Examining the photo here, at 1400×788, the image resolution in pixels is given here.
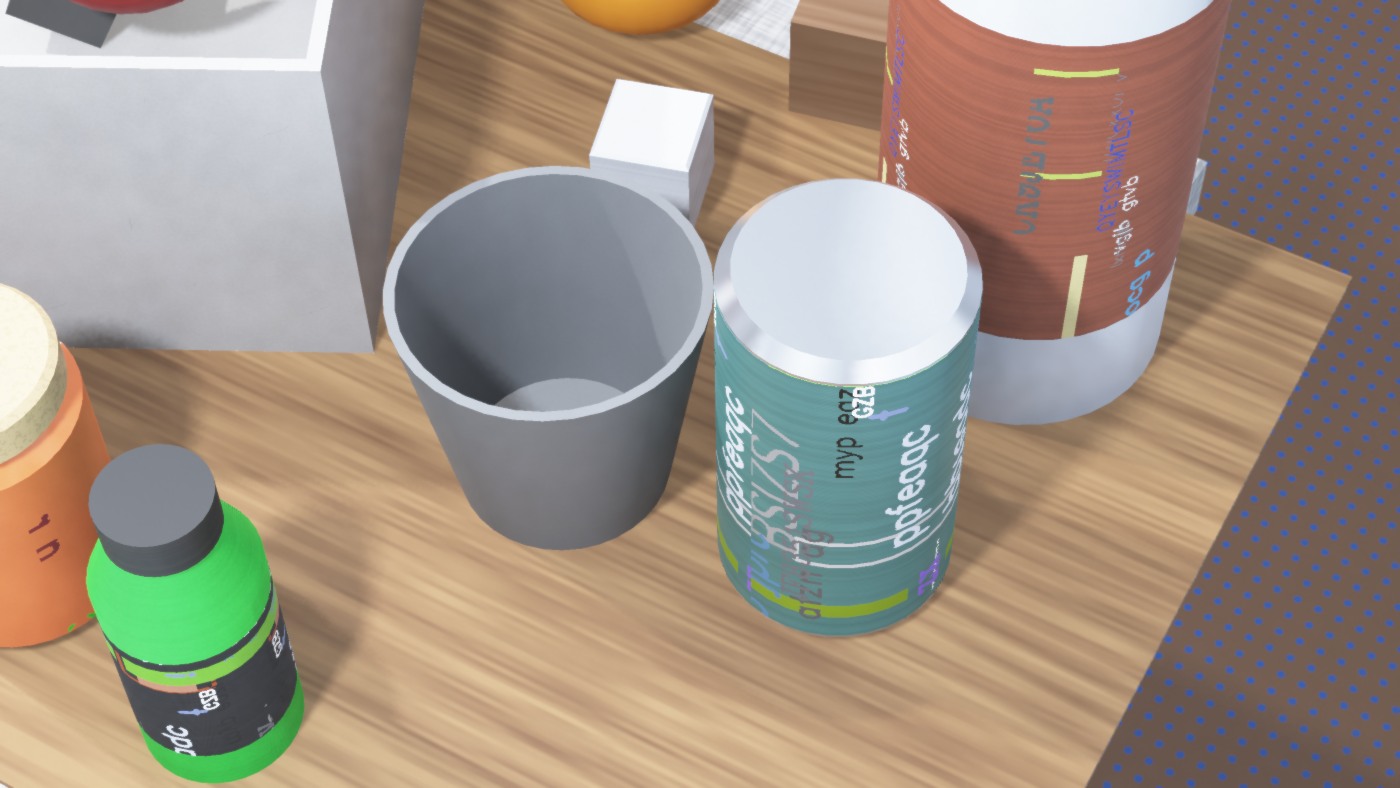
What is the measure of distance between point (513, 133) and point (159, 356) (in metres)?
0.137

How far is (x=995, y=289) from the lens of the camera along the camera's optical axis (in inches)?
26.94

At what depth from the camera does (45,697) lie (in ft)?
2.228

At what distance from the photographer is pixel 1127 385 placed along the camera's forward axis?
73.6 centimetres

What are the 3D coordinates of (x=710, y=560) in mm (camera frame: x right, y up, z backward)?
(3, -47, -703)

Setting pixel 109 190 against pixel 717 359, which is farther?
pixel 109 190

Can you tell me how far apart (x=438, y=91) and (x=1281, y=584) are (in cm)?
106.5

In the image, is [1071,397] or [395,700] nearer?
[395,700]

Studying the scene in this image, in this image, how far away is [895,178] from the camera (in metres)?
0.686

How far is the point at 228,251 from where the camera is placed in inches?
28.13

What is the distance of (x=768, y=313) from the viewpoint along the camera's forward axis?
1.969 feet

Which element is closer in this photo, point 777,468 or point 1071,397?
point 777,468

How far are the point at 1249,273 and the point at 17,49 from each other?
1.337 feet

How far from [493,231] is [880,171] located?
0.110 meters

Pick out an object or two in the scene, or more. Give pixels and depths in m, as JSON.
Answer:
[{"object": "bottle", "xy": [191, 617], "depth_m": 0.604}, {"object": "cube", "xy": [839, 60], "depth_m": 0.783}]

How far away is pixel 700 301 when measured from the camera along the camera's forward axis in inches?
26.01

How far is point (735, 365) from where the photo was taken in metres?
0.611

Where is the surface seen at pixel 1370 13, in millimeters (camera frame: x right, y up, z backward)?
(558, 317, -2072)
